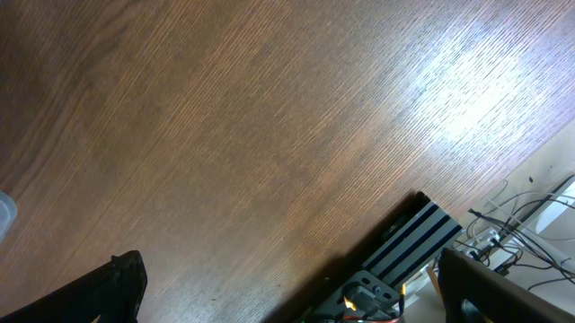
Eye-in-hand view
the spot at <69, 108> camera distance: 27.1 cm.
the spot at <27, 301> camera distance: 34.9 cm.
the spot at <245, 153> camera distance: 29.0 cm.
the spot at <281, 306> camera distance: 35.9 cm.
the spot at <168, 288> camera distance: 34.6 cm.
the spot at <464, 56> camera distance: 26.2 cm.
